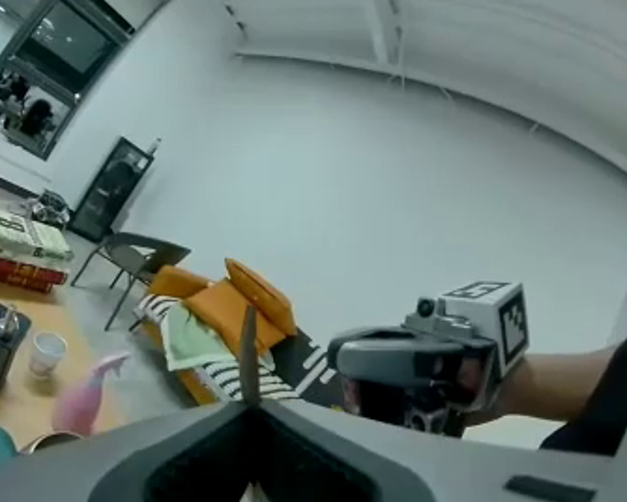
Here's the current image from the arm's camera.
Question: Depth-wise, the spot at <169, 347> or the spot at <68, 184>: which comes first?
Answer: the spot at <169, 347>

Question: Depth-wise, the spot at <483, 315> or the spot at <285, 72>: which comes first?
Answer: the spot at <483, 315>

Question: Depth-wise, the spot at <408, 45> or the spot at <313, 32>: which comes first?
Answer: the spot at <408, 45>

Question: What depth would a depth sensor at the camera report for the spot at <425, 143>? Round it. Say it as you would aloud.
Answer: one hundred ninety-nine centimetres

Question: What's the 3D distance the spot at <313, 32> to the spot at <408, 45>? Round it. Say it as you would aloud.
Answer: ninety-five centimetres

